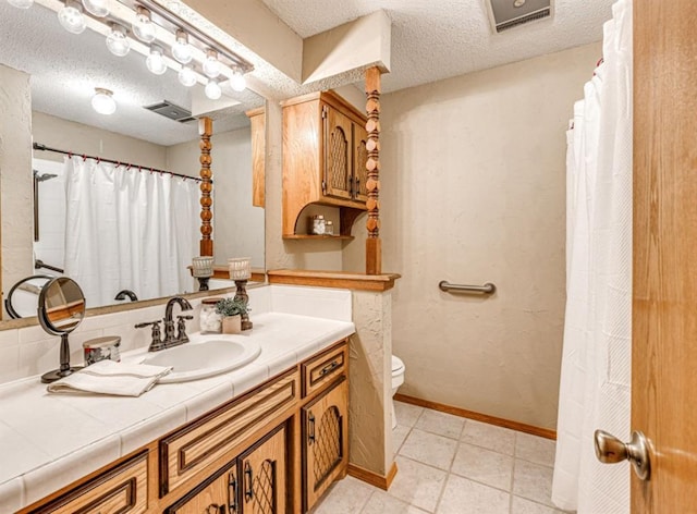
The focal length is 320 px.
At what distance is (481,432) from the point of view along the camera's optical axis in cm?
211

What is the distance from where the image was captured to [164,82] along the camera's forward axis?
145 cm

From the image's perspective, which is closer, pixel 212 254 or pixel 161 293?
pixel 161 293

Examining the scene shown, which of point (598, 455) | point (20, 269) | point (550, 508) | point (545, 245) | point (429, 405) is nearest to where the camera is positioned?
point (598, 455)

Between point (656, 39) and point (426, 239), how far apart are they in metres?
1.96

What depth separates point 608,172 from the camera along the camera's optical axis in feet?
3.24

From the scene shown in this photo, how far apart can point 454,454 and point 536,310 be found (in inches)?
39.9

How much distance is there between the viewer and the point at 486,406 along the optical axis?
2225mm

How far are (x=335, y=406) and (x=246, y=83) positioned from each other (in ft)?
5.84

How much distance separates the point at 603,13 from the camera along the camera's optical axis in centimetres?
167

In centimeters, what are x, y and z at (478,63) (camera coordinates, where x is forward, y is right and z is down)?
(212, 85, -127)

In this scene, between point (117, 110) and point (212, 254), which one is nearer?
point (117, 110)

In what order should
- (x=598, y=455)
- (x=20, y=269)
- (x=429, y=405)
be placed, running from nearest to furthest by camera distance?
(x=598, y=455)
(x=20, y=269)
(x=429, y=405)

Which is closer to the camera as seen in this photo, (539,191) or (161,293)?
(161,293)

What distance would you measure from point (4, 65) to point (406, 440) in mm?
2461

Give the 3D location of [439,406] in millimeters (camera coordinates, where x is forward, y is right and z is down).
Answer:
(2373, 667, 1099)

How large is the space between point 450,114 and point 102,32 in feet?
6.50

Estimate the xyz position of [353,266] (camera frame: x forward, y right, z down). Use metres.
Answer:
(2.73, 0.04, 0.08)

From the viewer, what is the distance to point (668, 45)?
417mm

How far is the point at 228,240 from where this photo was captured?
68.4 inches

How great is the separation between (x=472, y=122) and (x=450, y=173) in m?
0.36

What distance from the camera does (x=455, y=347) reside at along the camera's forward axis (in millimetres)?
2316

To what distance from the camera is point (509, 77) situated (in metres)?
2.12
